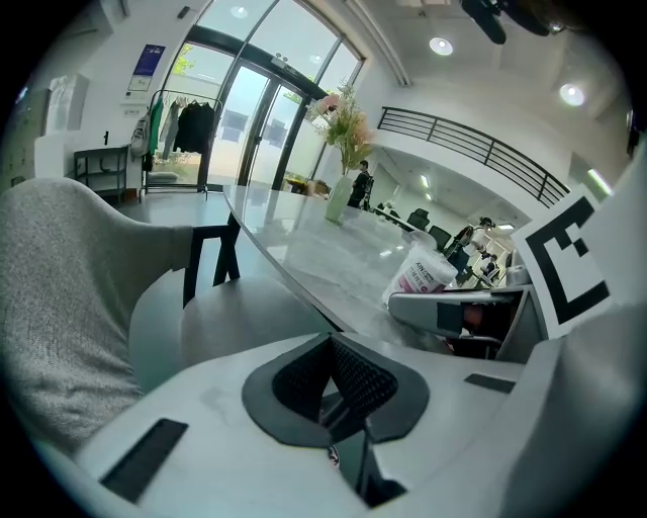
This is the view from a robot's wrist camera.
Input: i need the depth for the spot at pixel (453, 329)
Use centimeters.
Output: Maybe 10.8 cm.
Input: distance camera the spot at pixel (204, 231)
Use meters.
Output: About 0.326 m from the camera.
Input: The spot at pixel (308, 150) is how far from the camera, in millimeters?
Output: Its depth is about 3122 mm.
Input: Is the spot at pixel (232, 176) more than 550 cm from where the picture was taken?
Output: no
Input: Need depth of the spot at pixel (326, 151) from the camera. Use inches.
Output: Depth: 129.0 in.
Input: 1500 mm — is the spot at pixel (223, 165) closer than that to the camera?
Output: no
